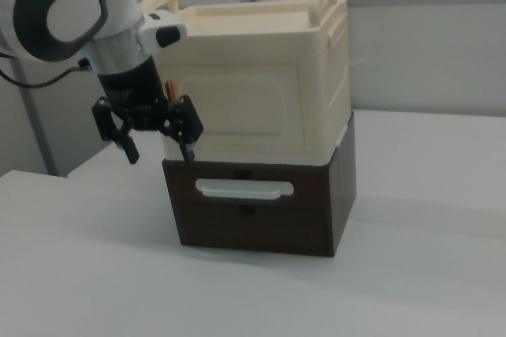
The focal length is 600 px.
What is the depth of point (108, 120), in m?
0.851
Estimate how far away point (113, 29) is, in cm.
70.2
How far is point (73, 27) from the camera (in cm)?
63.5
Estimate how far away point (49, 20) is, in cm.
61.3
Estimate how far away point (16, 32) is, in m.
0.613
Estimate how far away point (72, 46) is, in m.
0.646
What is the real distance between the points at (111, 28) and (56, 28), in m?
0.092
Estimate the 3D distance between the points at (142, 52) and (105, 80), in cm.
6.2
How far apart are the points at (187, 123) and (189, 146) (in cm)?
4.6
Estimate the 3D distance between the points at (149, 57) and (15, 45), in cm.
19.0
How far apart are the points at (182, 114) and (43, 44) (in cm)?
21.5
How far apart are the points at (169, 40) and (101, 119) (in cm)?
16.0
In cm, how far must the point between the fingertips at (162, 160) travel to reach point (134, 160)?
4.4
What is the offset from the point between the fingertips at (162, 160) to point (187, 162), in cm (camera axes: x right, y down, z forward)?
3.9, 0.6, -2.6
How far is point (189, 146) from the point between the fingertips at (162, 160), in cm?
6.3
